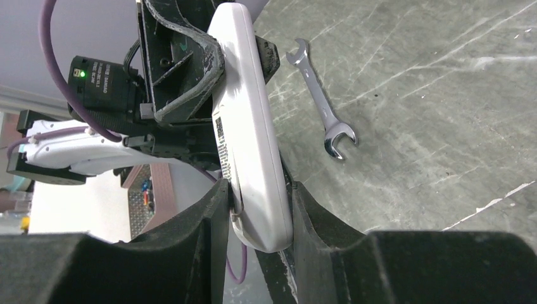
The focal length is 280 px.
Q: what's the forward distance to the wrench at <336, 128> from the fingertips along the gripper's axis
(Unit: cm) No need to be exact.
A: 18 cm or so.
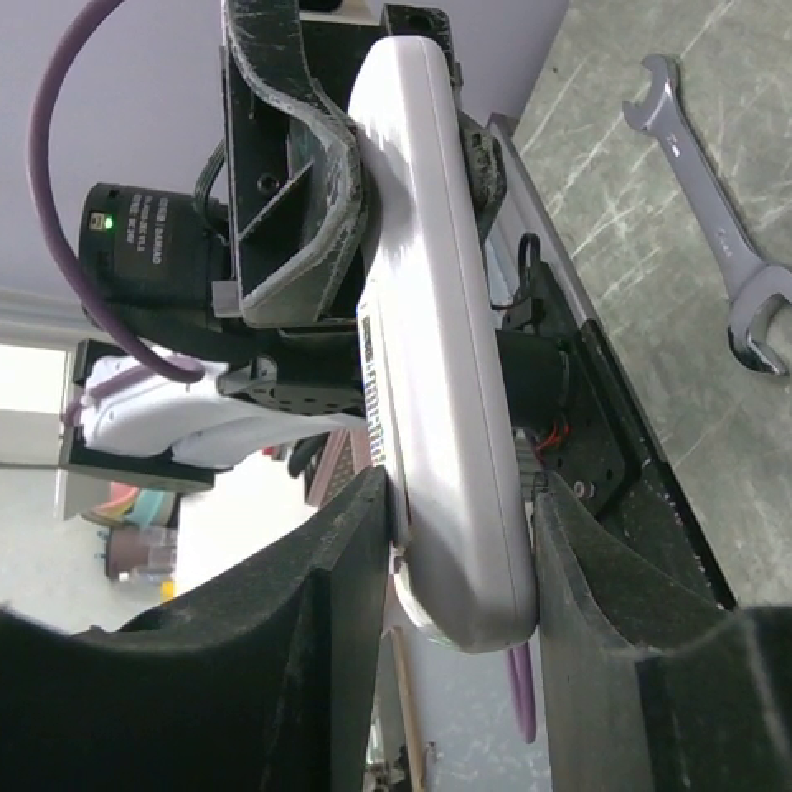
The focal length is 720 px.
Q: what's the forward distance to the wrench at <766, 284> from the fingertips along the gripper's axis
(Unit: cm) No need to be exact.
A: 16 cm or so.
